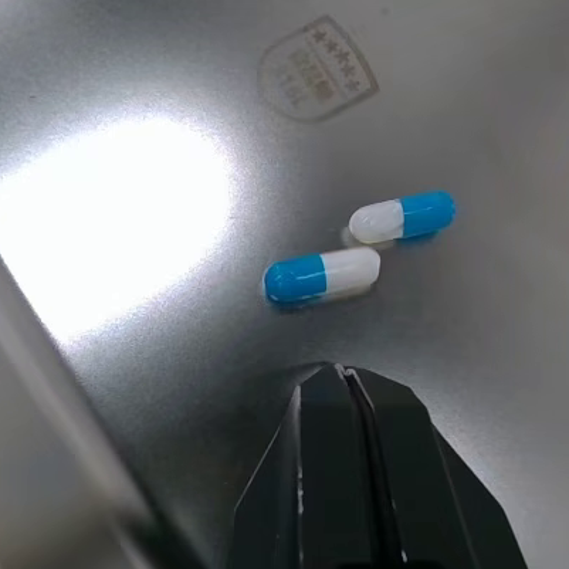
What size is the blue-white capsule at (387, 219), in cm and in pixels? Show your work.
True span ≈ 2.1 cm
Edge pixels: (349, 226), (454, 209)
Span in the image = √((454 − 349)² + (226 − 209)²) = 106 px
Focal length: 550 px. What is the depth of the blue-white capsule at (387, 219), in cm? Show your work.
Depth = focal length × true span ÷ span in the image = 550 × 2.1 ÷ 106 = 10.9 cm
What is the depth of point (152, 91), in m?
0.111
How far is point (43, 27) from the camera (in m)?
0.110
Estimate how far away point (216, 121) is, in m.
0.112
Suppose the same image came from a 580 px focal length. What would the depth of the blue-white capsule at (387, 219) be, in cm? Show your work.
Depth = focal length × true span ÷ span in the image = 580 × 2.1 ÷ 106 = 11.5 cm
